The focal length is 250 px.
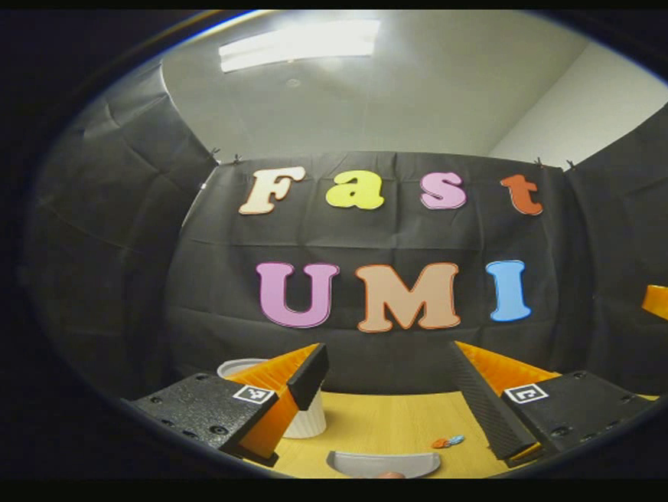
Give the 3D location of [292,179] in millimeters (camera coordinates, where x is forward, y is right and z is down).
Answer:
(1174, -223, -403)

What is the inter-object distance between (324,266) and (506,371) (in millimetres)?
879

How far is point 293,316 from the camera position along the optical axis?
907mm

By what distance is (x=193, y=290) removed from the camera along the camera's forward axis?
0.956 meters

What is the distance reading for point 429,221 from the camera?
3.222 ft

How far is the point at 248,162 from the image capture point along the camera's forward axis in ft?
4.259

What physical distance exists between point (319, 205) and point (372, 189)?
0.256m

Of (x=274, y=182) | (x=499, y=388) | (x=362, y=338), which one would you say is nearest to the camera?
(x=499, y=388)

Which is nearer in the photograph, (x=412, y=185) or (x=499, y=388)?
(x=499, y=388)

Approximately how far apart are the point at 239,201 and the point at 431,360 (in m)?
1.175

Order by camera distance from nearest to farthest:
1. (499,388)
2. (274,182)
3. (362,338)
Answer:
(499,388) < (362,338) < (274,182)

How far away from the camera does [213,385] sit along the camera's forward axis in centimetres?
8.3

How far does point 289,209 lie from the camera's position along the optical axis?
109.1cm

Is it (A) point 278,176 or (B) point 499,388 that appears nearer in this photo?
(B) point 499,388

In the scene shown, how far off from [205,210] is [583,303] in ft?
6.627

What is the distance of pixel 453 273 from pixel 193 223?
1262 mm

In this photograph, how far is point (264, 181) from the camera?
3.914 feet

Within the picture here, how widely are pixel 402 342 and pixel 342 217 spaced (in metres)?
0.630

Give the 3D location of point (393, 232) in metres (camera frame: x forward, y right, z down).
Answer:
(0.979, 0.246, -0.087)

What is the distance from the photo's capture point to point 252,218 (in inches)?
42.93

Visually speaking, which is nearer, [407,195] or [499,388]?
[499,388]

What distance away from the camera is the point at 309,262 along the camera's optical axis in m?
0.973

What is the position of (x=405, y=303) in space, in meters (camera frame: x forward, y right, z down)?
(0.863, 0.261, 0.229)
